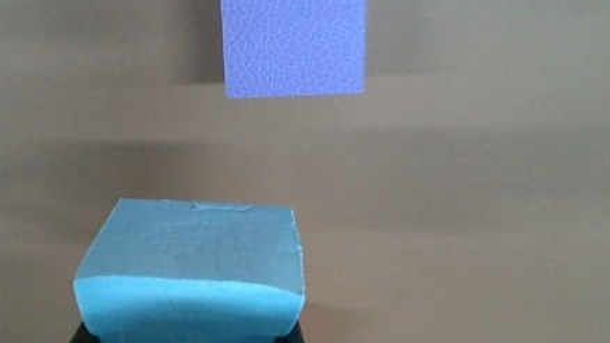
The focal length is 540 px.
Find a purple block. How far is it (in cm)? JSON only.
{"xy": [293, 4], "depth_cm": 21.5}
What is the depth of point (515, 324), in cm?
33.2
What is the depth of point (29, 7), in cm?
27.8
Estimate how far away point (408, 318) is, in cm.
33.5
